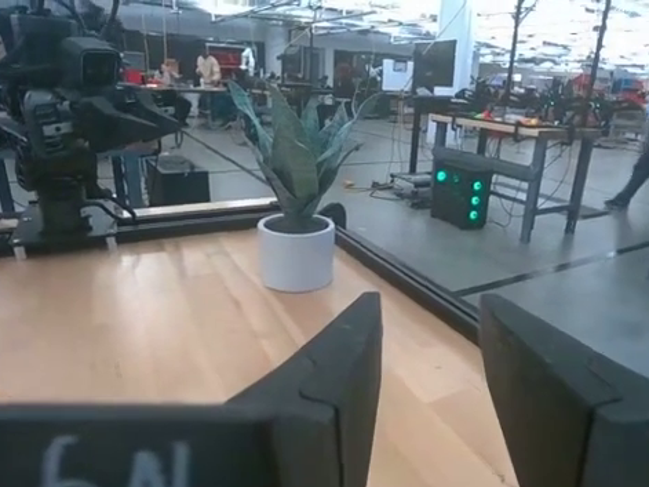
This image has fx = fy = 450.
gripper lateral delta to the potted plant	0.10 m to the left.
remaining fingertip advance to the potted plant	0.38 m.
